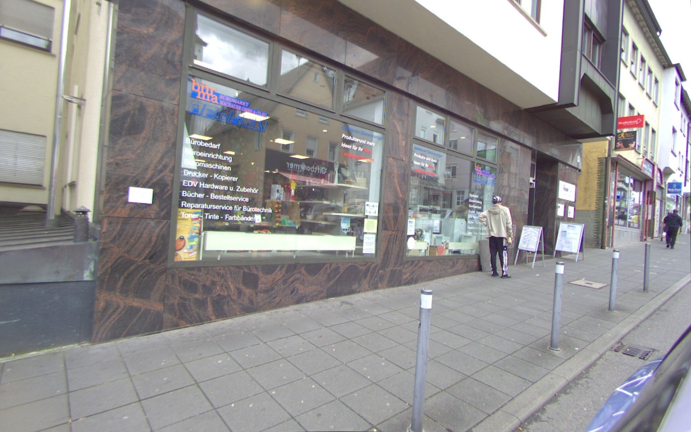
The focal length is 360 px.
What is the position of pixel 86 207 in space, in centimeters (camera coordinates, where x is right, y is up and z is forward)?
(-256, 4, 361)

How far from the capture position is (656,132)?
19.9 meters

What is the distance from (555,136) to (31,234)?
12.0m

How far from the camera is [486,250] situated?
8.12m

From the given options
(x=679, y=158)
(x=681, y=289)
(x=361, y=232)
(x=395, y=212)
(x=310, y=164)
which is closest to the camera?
(x=395, y=212)

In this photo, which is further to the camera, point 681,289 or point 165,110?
point 681,289

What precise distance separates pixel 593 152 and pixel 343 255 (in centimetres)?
1370

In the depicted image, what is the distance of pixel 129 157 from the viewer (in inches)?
142

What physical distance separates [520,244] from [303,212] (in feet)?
19.3

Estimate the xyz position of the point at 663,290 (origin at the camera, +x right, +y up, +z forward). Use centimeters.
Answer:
(627, -147, 694)

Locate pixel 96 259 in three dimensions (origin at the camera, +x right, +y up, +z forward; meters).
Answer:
(-2.42, -0.45, 3.53)

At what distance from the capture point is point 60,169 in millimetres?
5616

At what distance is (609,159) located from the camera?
14.1 metres

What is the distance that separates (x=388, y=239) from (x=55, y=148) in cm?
535

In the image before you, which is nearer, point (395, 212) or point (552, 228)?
point (395, 212)

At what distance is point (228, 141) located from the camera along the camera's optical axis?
680 centimetres

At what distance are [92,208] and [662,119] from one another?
27086 millimetres

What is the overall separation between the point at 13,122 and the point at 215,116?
10.6 m

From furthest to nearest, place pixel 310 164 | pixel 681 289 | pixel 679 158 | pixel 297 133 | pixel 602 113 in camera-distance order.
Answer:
pixel 679 158
pixel 310 164
pixel 602 113
pixel 297 133
pixel 681 289

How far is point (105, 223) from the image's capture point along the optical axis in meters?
3.50

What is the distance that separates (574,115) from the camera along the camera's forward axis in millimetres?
9691

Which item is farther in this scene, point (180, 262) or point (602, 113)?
point (602, 113)

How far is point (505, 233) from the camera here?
296 inches
